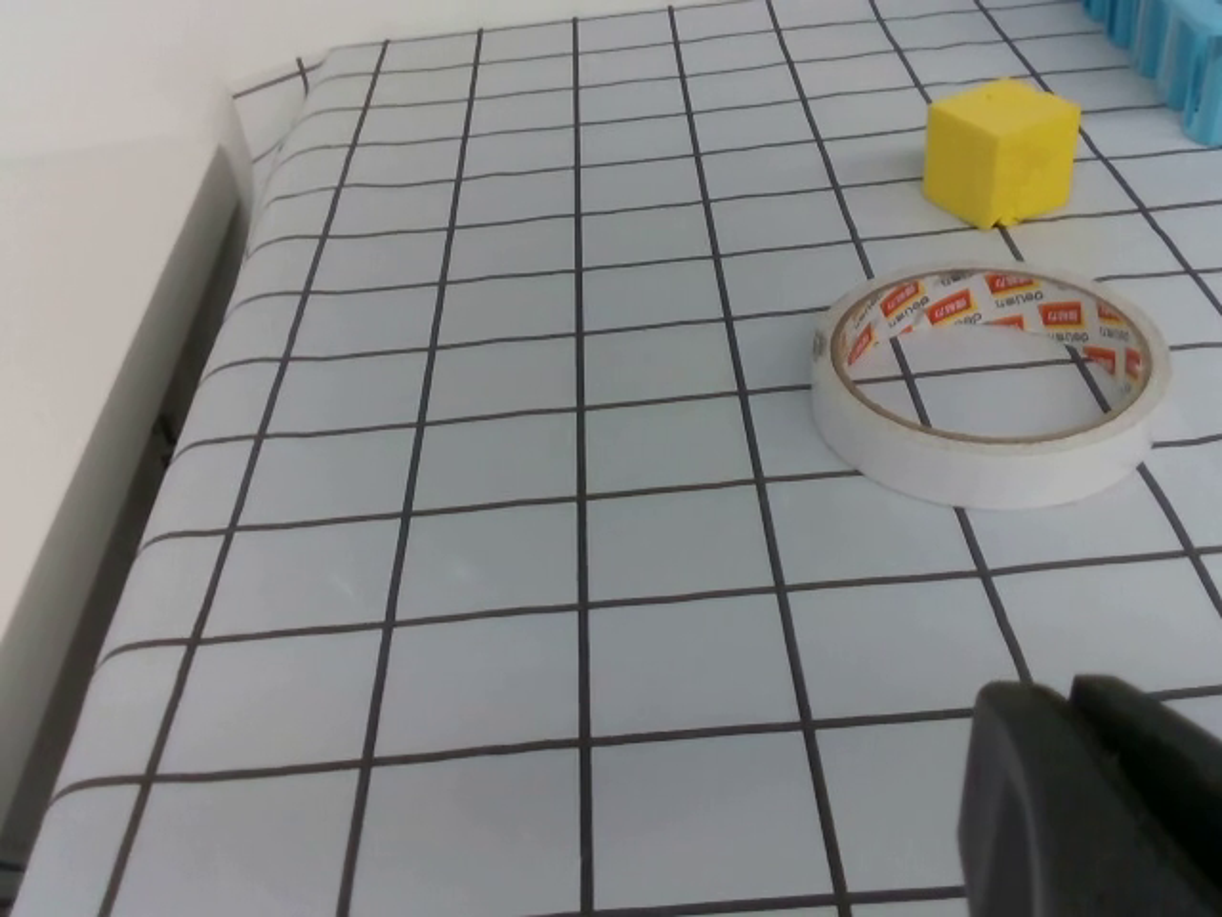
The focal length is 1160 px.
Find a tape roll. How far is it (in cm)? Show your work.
Position in the image: (940, 467)
Edges: (814, 384), (1167, 384)
Apparent size = 1167 - 814 = 353 px
Real size: about 9.2 cm
Distance from the camera = focal length * real size / apparent size = 1160 * 9.2 / 353 = 30.2 cm
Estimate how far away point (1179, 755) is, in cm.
9.6
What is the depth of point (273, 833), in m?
0.254
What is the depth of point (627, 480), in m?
0.333
